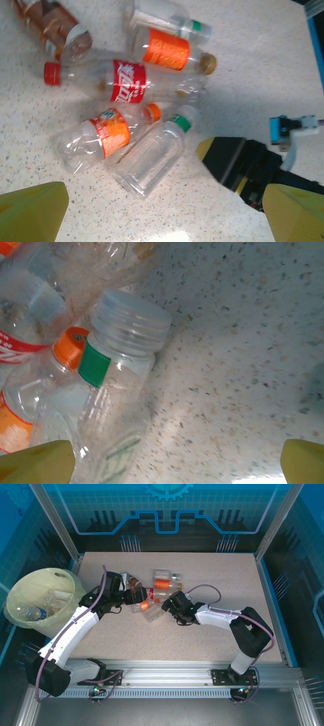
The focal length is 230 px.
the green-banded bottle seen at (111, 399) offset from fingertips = Left: 3.5 cm, up: 0.1 cm, forward: 3.5 cm.
